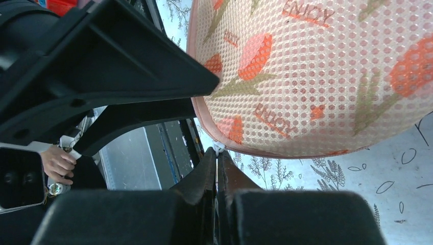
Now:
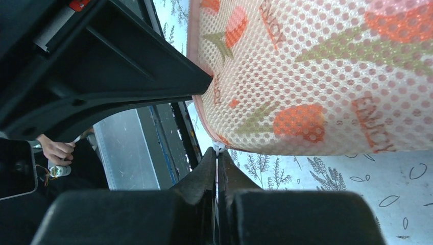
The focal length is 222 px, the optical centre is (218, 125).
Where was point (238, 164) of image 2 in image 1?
[242, 165]
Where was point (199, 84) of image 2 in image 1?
[205, 85]
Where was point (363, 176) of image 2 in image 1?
[360, 165]
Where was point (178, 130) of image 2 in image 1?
[183, 136]
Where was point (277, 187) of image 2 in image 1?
[280, 183]
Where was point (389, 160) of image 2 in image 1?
[382, 148]
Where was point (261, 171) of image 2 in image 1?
[264, 169]
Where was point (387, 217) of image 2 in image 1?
[385, 203]
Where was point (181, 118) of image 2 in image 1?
[186, 126]
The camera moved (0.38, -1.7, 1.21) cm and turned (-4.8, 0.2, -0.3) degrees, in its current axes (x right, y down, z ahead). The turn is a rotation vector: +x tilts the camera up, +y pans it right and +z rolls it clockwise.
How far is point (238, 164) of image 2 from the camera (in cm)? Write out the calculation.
Same point in image 1: (242, 165)
Lens distortion: small
Without the rotation = (242, 165) rotated by (4.8, -0.2, 0.3) degrees = (241, 146)
Shift in y = 146 - 164 = -18 px
Pixels from centre = 146 - 125 = 21 px
Depth = (focal length * move down - pixels from centre * move ahead) / shift = (222 * (-1.7) - 21 * 1.21) / (-18) = (-377.4 - 25.41) / (-18) = -402.81 / (-18) = 22.4 cm
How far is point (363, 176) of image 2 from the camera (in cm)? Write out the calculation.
Same point in image 1: (360, 165)
Lens distortion: small
Without the rotation = (360, 165) rotated by (4.8, -0.2, 0.3) degrees = (357, 147)
Shift in y = 147 - 176 = -29 px
Pixels from centre = 147 - 125 = 22 px
Depth = (focal length * move down - pixels from centre * move ahead) / shift = (222 * (-1.7) - 22 * 1.21) / (-29) = (-377.4 - 26.62) / (-29) = -404.02 / (-29) = 13.9 cm
